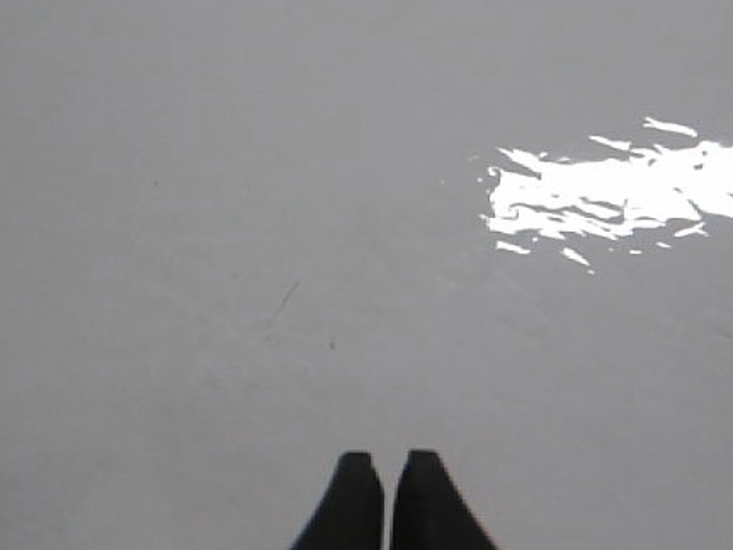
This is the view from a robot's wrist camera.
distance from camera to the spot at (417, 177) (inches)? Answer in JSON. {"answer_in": 10.2}
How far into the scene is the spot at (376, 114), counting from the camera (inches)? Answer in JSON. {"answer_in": 10.5}
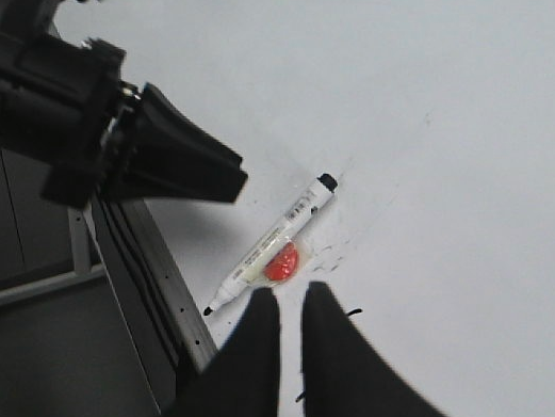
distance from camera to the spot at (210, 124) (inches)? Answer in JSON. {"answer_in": 17.9}
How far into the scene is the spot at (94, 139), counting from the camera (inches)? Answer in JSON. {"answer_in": 9.5}
